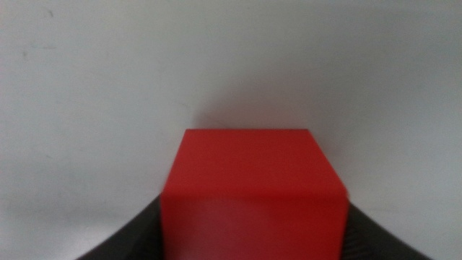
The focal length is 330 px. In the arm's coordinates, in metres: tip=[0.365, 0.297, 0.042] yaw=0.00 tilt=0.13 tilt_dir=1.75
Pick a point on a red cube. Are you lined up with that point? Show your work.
Red cube: at (252, 183)
Where the gripper would land: (245, 193)
Error right in the picture ≈ 0.001 m
Error up in the picture ≈ 0.024 m
Picture right, in the arm's axes = (cos(yaw), sin(yaw)) = (cos(0.00), sin(0.00)) = (1.000, 0.000)
Picture up, in the arm's axes = (-sin(yaw), cos(yaw)) = (0.000, 1.000)
Move = error right × picture right + error up × picture up = 0.001 × (1.000, 0.000) + 0.024 × (0.000, 1.000) = (0.001, 0.024) m
Goal = tip + move = (0.365, 0.297) + (0.001, 0.024) = (0.366, 0.321) m
Length of the move = √(0.001² + 0.024²) = 0.024 m
Lined up (within 0.02 m)? 0.024 ≥ 0.02, so no
